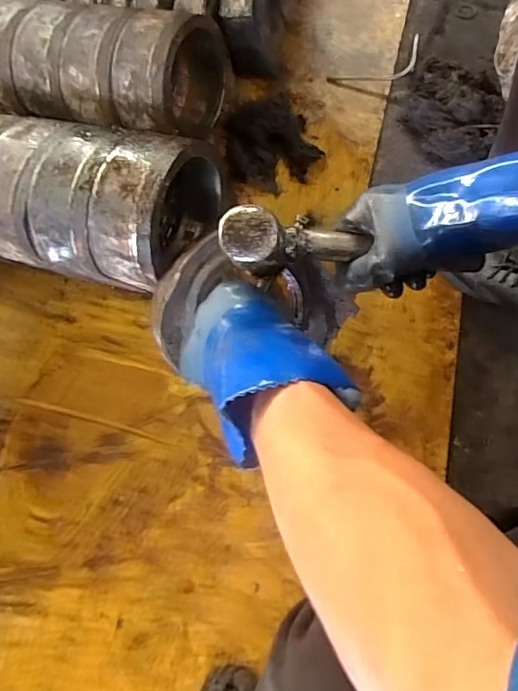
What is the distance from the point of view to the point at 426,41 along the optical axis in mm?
874

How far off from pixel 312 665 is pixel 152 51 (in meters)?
0.749

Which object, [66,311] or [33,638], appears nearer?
[33,638]

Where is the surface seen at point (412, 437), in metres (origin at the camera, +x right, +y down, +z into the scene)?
(0.219, 0.116, 0.719)

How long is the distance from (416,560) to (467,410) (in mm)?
547

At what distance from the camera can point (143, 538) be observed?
31.12 inches

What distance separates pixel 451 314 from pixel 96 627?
622mm

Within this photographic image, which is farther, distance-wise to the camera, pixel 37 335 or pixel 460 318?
pixel 37 335

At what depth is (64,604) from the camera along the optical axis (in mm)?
790

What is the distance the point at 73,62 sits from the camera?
0.741 m

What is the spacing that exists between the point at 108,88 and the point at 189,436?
1.796ft

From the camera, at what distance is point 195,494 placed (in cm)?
78.8

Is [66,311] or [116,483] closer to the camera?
[116,483]

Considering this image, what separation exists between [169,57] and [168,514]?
25.96 inches

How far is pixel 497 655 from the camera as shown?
0.186 metres

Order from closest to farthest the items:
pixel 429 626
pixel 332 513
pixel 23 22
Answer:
1. pixel 429 626
2. pixel 332 513
3. pixel 23 22

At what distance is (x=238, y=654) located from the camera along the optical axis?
0.720 metres

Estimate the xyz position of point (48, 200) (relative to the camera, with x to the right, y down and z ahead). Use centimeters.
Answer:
(-27.4, -20.1, 68.3)

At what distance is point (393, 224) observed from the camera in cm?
37.9

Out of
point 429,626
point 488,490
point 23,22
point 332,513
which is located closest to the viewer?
point 429,626

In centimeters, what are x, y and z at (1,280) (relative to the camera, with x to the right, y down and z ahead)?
(-43.3, -13.0, 93.2)

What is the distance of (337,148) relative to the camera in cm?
85.8

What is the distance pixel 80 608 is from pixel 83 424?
226 mm
